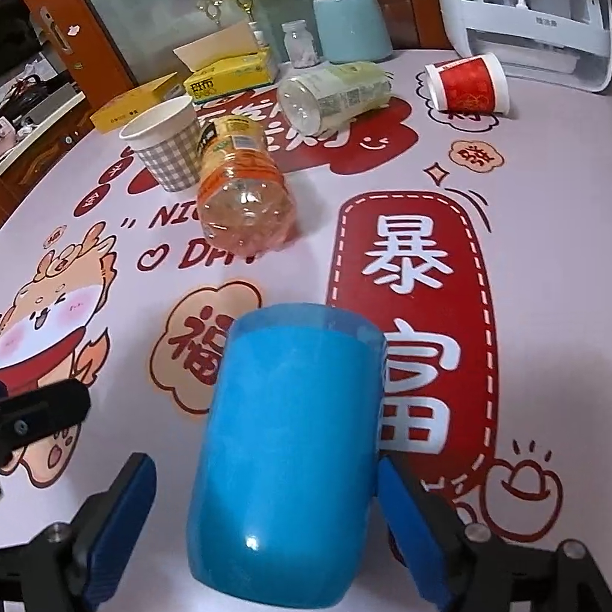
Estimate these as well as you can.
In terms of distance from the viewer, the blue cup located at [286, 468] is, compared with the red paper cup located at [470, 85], closer.
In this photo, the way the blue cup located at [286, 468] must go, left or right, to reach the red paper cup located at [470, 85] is right.
